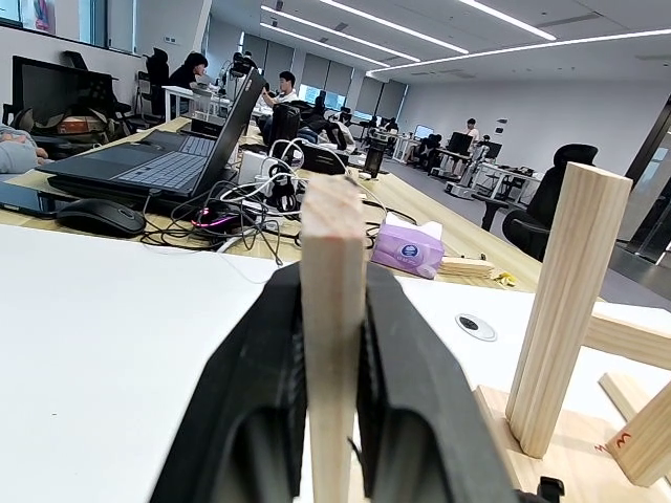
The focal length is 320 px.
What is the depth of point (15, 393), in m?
0.23
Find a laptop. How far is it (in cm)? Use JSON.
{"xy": [166, 165], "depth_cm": 77.6}
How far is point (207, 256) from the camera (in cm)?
48.2
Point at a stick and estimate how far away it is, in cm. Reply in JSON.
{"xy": [331, 235], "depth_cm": 6.1}
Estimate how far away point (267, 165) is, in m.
0.73
